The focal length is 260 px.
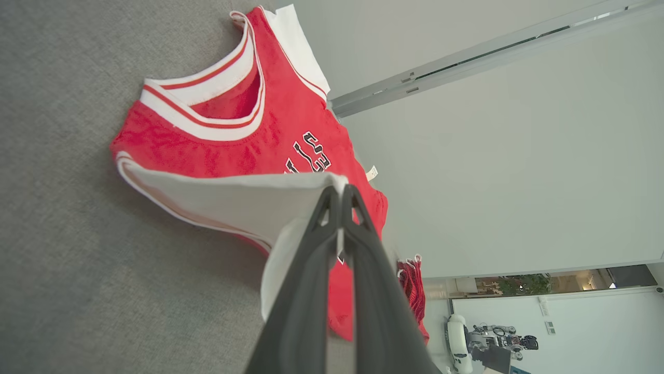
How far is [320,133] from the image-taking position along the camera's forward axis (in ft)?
1.212

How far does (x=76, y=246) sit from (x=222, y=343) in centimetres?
12.2

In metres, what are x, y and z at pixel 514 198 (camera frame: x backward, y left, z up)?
(-0.924, -0.678, -0.072)

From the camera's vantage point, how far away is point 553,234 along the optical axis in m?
1.013

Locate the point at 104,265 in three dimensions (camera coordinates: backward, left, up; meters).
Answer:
(-0.137, 0.129, -0.049)

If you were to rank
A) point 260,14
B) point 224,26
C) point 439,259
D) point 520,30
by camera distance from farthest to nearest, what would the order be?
1. point 439,259
2. point 520,30
3. point 260,14
4. point 224,26

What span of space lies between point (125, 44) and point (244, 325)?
0.744 ft

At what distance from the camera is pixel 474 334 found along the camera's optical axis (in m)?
3.312

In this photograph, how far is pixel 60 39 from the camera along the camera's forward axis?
0.131m

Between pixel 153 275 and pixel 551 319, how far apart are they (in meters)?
4.441

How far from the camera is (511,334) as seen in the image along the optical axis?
3.166 m

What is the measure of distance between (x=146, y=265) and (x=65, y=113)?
98 millimetres

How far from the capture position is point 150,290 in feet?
0.511

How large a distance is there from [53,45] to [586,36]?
89.9cm

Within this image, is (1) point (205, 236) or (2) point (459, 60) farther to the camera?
(2) point (459, 60)

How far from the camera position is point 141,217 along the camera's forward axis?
6.14 inches

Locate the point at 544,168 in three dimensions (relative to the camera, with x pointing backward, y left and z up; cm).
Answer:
(-81.2, -70.0, 3.5)

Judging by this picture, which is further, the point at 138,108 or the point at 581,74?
the point at 581,74

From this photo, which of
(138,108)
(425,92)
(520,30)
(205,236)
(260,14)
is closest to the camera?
(138,108)

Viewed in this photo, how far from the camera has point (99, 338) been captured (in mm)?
132

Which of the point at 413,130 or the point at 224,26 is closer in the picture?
the point at 224,26

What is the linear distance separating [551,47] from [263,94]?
0.723 meters

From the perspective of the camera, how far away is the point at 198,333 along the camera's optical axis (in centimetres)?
17.7
